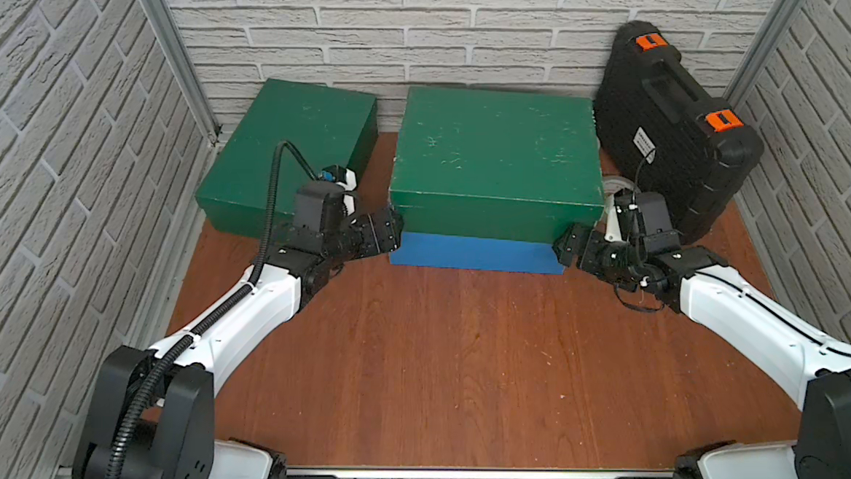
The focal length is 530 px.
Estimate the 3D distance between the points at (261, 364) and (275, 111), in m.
0.510
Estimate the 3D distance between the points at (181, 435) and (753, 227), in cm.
113.5
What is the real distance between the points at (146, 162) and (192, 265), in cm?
21.5
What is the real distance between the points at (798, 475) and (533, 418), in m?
0.416
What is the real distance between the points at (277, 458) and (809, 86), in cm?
106.6
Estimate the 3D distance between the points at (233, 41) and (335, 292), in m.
0.560
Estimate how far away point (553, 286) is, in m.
0.983
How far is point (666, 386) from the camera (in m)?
0.873
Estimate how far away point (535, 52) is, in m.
1.128
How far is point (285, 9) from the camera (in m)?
1.036
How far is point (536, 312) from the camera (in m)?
0.953
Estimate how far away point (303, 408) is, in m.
0.846
